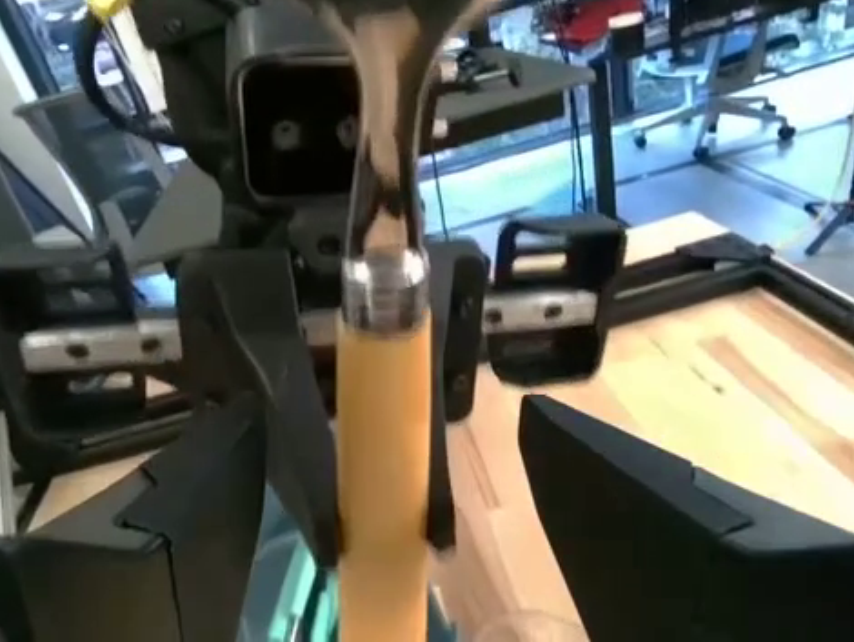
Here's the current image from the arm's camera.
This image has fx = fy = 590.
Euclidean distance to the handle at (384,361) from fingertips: 2.4 centimetres.
